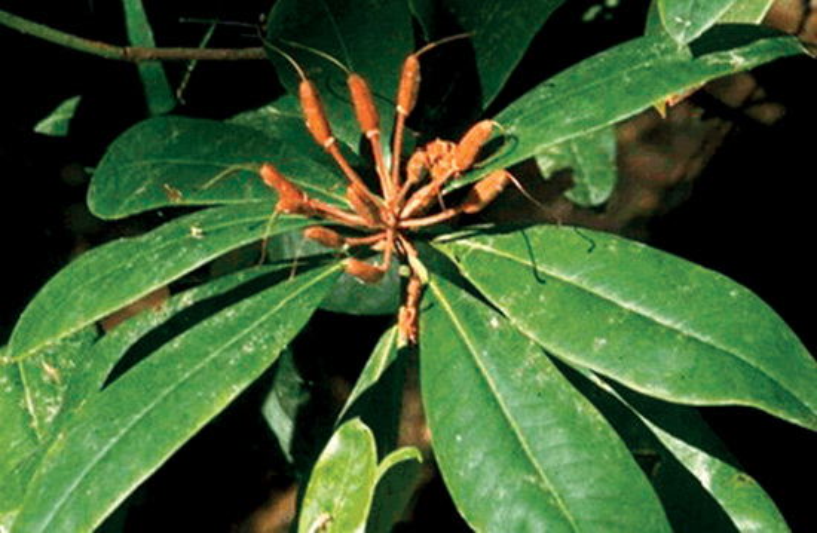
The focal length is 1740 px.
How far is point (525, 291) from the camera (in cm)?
43.4
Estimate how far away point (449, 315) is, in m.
0.45
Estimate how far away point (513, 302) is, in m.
0.43
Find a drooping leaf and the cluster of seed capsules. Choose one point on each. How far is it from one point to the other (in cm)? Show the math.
Drooping leaf: pixel (629, 85), depth ≈ 43.0 cm
Cluster of seed capsules: pixel (394, 184), depth ≈ 44.9 cm
Difference across the image ≈ 6.3 cm
Depth difference = 44.9 − 43.0 = 1.9 cm
Straight-line distance = √(difference across the image² + depth difference²) = √(6.3² + 1.9²) = 6.6 cm
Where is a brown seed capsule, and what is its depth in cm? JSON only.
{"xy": [315, 113], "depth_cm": 44.5}
